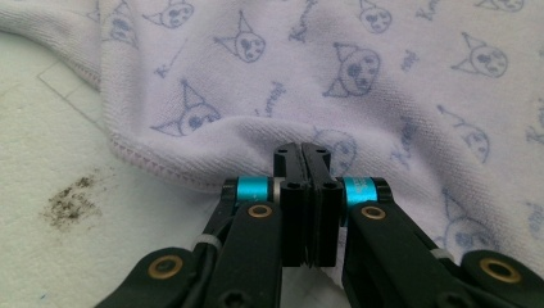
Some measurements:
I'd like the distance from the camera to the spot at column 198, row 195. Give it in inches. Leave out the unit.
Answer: 3.7
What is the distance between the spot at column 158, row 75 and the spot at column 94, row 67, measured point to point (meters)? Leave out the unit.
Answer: 0.038
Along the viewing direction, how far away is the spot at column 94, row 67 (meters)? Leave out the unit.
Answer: 0.135
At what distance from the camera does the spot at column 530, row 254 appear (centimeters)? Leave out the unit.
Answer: 8.8
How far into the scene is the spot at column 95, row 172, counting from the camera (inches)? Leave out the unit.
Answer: 4.6
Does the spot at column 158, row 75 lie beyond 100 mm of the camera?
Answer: Yes
